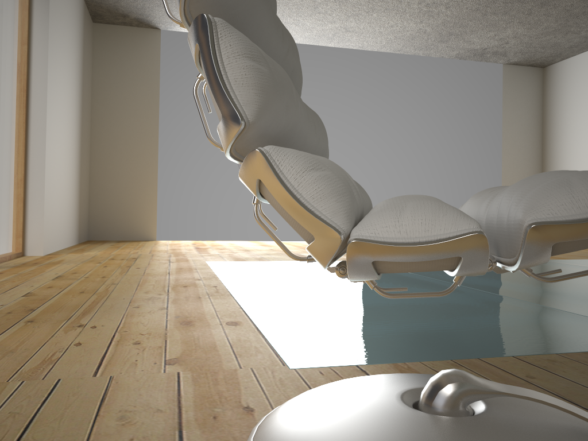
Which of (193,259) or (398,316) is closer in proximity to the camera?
(398,316)

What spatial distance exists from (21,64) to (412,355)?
3.47m

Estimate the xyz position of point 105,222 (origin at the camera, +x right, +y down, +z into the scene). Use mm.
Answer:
(-2118, 195, 5731)

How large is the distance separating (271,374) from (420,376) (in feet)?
1.05

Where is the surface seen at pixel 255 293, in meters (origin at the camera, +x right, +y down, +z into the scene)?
(-0.16, 0.36, 2.08)

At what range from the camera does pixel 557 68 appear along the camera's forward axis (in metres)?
6.91

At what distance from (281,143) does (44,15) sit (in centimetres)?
376

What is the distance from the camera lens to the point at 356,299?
1.97 m

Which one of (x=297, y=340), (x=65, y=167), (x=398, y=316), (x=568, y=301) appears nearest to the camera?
(x=297, y=340)

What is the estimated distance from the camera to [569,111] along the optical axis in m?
6.68

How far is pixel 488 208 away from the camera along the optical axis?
645 millimetres

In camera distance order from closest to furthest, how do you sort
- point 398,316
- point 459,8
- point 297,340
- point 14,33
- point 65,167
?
point 297,340
point 398,316
point 14,33
point 65,167
point 459,8

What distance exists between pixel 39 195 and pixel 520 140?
6078mm

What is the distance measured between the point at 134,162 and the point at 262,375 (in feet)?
17.0

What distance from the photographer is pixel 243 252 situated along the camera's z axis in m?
4.30

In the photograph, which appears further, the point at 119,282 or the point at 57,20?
the point at 57,20

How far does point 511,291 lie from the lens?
225 centimetres

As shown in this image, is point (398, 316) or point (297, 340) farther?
point (398, 316)

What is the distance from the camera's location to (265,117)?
51cm

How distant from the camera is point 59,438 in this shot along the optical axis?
2.37ft

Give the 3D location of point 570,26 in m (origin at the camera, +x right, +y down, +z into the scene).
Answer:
(3.05, -1.97, 5.61)

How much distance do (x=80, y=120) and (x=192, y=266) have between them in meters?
2.75

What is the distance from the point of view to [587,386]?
38.8 inches
